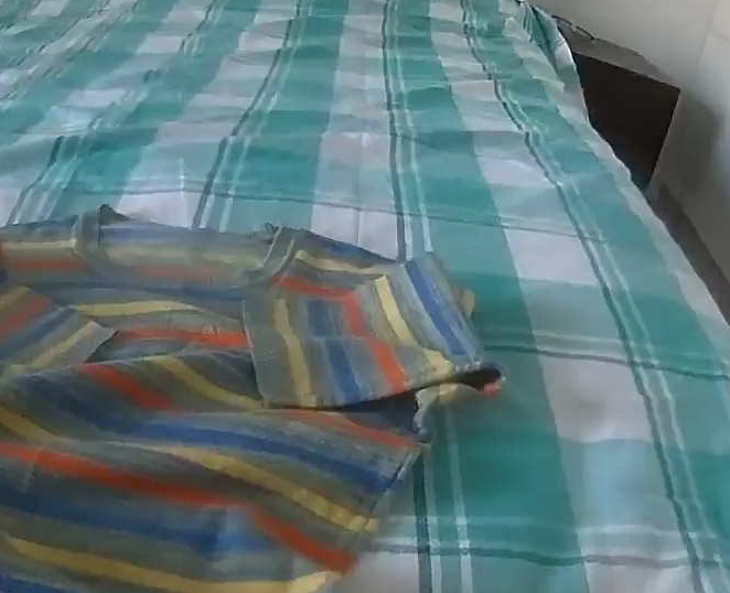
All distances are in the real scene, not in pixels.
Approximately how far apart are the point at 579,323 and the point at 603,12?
5.568 feet

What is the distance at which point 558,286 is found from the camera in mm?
557

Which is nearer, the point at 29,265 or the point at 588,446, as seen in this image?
the point at 588,446

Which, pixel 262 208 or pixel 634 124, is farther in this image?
pixel 634 124

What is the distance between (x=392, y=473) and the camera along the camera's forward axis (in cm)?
36.8

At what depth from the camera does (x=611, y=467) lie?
40.6 centimetres

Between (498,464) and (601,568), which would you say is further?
(498,464)

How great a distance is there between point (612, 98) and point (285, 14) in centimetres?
85.3

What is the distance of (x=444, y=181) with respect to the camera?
2.255 feet

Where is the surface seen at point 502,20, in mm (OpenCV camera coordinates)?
(327, -650, 1468)

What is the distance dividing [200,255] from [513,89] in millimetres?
728

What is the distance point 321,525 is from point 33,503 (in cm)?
15.4

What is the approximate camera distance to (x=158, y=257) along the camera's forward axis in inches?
20.34

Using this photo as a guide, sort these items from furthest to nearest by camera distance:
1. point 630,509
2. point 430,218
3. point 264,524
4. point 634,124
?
point 634,124 → point 430,218 → point 630,509 → point 264,524

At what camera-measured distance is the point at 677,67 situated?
6.226 ft

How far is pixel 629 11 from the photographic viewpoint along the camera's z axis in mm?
1833

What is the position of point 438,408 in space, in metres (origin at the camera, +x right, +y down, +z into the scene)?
(0.047, 0.069, 0.424)

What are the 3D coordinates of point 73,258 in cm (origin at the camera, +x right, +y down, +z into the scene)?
(-22.8, -3.8, 50.9)

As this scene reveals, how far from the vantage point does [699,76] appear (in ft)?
6.080

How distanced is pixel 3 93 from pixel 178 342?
646mm

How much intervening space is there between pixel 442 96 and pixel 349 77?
5.84 inches

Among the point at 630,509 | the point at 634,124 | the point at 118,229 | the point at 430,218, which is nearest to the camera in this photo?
the point at 630,509

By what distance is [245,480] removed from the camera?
13.67 inches
